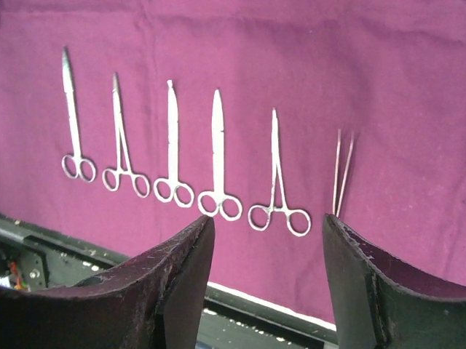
* **measured fingertip distance to the instrument located at (270, 209):** 16.9 cm.
